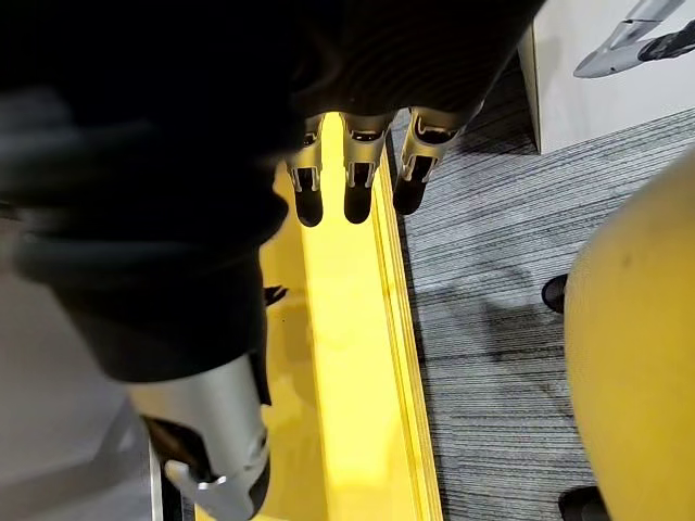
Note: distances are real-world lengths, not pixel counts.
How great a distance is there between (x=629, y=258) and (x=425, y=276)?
47.0 centimetres

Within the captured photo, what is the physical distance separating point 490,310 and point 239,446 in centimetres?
53.0

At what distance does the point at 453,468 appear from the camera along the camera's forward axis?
1.819ft

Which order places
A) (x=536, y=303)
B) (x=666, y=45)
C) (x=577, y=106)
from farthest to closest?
(x=536, y=303)
(x=577, y=106)
(x=666, y=45)

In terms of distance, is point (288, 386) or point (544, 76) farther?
point (288, 386)

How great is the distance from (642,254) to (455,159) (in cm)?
49.0

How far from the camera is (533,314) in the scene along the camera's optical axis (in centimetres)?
49.9

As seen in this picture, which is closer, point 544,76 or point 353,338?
point 544,76

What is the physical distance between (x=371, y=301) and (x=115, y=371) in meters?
0.378

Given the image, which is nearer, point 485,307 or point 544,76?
point 544,76

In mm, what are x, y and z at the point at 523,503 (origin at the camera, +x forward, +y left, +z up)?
(498, -286, -351)

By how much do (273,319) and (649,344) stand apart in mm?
444

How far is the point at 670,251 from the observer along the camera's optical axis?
107 millimetres

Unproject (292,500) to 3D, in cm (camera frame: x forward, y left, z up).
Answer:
(46.4, 6.2, -32.1)

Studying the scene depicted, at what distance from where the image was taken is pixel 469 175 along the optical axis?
546 mm

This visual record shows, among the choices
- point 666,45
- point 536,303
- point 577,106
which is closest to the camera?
point 666,45

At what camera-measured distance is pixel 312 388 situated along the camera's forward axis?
1.528 feet

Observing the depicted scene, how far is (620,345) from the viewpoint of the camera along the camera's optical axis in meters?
0.122

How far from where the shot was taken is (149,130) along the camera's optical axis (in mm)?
43

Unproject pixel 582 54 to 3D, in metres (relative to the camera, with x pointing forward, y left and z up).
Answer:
(0.298, -0.226, 0.201)

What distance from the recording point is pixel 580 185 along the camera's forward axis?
0.465 meters

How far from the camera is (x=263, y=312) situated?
0.238ft

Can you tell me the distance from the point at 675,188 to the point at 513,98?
0.500 metres
